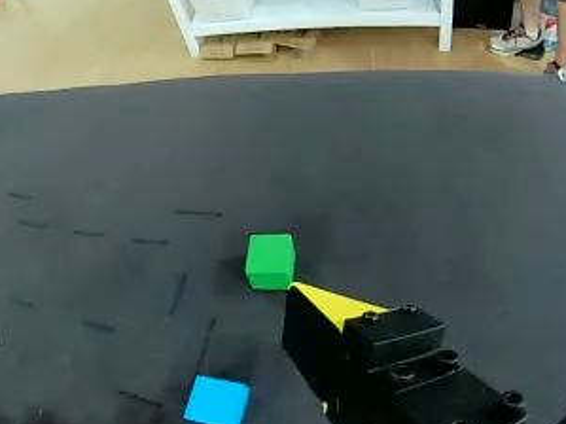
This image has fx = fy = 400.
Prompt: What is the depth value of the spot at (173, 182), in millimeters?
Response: 361 mm

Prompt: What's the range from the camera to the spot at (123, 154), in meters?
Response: 0.389 m

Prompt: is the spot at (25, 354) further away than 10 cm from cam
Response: yes

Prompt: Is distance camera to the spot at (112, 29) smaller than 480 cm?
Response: yes

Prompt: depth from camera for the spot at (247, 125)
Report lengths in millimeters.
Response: 386 mm

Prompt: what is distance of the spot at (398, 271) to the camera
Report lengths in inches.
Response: 11.3 in

